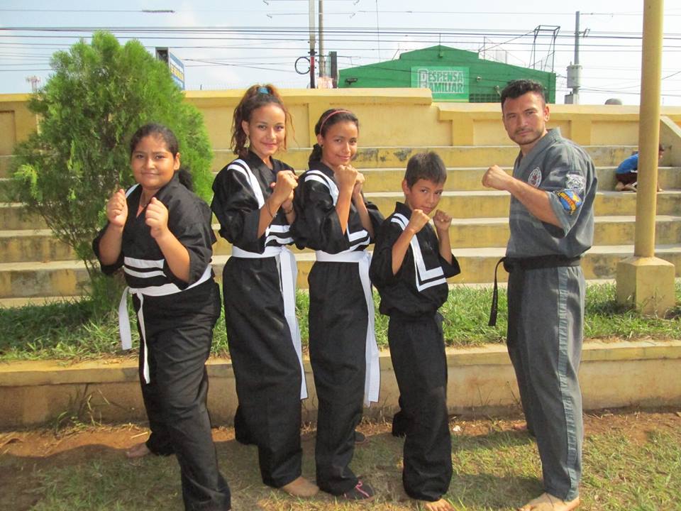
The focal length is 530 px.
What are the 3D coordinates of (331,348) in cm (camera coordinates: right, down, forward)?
(-4, 42, 242)

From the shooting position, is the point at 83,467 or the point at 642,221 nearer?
the point at 83,467

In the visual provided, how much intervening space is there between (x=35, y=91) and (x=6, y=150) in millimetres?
3756

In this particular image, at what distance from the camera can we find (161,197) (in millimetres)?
2312

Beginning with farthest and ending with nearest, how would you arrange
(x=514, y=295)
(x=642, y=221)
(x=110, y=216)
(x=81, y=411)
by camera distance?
(x=642, y=221)
(x=81, y=411)
(x=514, y=295)
(x=110, y=216)

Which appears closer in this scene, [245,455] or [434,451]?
[434,451]

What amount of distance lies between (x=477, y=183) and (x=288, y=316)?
4630mm

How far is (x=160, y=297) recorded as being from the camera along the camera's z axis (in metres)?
2.30

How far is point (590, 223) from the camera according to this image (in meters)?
2.39

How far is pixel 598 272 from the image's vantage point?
16.6 ft

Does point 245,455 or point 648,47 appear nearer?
point 245,455

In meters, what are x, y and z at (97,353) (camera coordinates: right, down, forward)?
(-1.45, 0.59, 3.18)

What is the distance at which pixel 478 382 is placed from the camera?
3.25 meters

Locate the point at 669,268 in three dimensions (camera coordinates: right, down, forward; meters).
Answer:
(2.24, 0.09, 3.63)

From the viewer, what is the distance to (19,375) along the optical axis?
3002mm

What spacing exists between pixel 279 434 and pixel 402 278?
2.99 feet

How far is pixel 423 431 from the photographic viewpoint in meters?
2.38

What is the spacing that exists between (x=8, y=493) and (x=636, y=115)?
8408 mm

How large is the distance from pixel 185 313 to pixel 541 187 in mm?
1643

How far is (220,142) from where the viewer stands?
274 inches

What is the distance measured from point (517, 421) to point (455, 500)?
947 mm

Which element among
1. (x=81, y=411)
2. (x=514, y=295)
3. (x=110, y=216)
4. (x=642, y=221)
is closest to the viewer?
(x=110, y=216)

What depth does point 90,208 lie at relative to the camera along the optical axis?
3.41m
